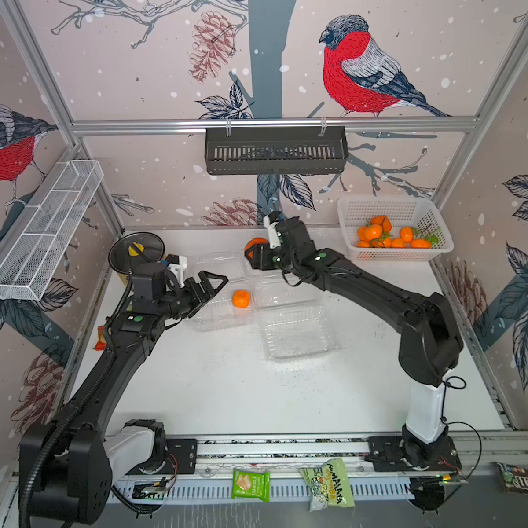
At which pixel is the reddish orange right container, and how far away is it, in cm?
(384, 221), 114.3 cm
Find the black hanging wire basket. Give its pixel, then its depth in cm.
(313, 149), 95.6 cm
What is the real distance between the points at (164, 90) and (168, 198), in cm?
38.6
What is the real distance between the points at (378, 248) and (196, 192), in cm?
67.1
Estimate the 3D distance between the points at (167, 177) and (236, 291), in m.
0.47
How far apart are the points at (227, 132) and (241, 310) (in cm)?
53.2
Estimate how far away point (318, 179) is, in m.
1.13
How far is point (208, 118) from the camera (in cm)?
96.5
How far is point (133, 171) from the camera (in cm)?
109.7
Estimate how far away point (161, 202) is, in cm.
118.7
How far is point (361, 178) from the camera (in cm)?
113.1
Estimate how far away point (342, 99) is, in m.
0.92
